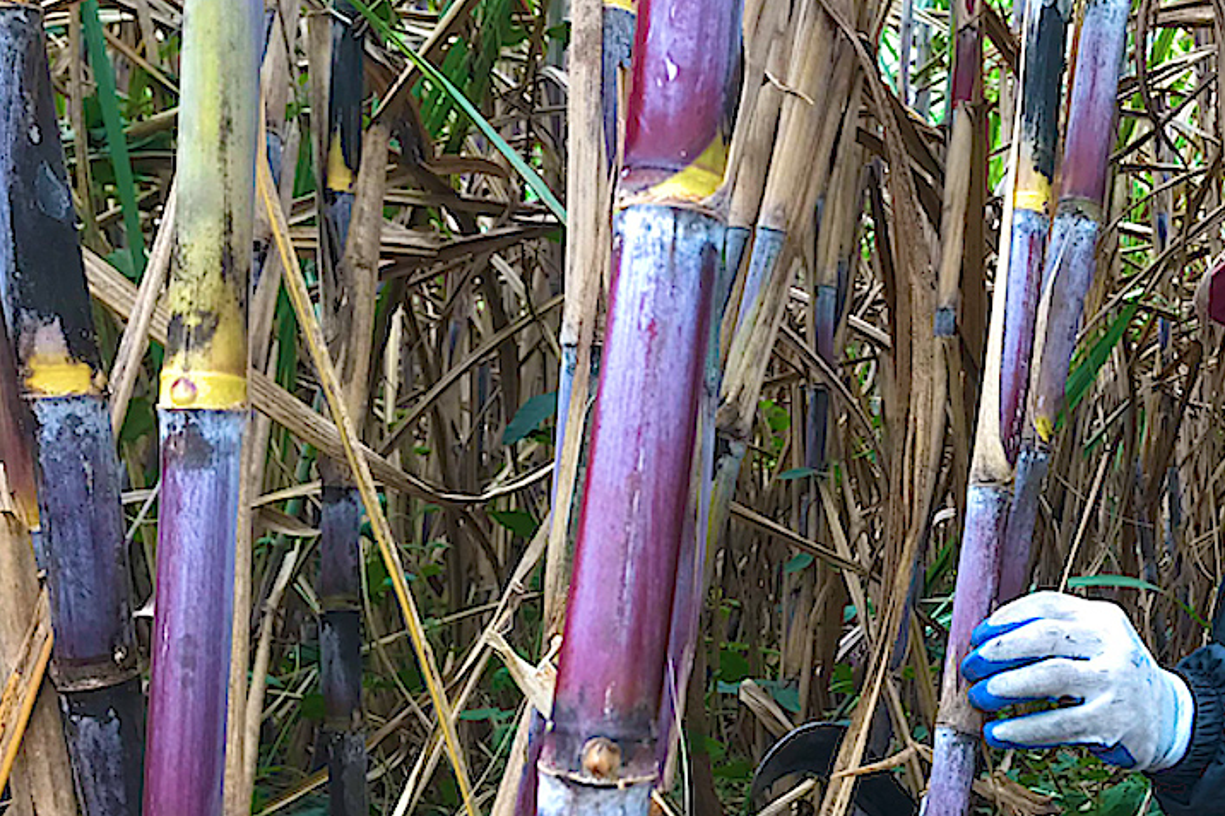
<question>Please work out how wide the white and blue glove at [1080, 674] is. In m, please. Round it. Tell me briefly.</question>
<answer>Something like 0.08m.</answer>
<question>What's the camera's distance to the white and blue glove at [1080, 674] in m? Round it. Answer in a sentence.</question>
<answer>The depth is 1.20m.</answer>
